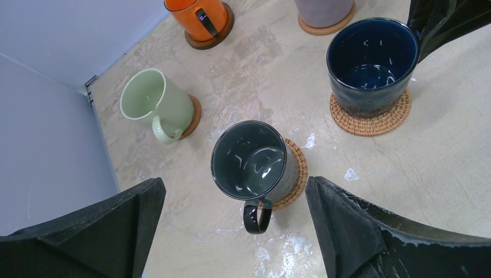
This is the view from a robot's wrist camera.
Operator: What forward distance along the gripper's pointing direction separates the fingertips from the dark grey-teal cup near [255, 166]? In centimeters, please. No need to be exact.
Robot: 13
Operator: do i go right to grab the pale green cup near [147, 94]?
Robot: nope
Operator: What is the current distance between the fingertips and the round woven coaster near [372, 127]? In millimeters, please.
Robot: 243
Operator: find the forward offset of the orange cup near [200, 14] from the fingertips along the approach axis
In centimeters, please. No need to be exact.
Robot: 34
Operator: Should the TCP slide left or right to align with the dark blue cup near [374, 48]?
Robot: right
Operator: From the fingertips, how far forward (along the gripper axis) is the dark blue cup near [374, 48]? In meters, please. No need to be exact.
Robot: 0.20
